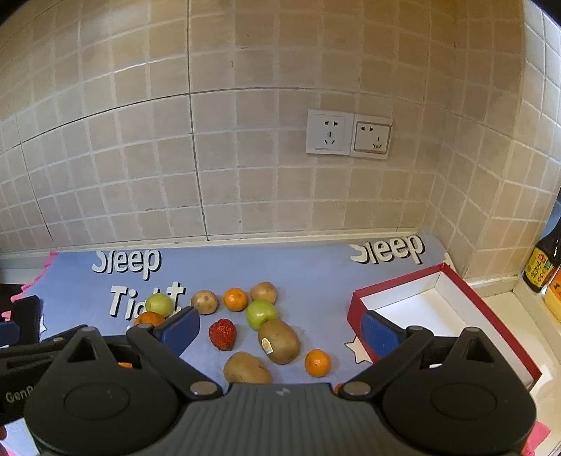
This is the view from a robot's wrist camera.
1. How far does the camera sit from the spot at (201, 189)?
48.7 centimeters
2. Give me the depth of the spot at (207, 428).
4.1 centimeters
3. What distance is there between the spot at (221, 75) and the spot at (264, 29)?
11.1 centimeters
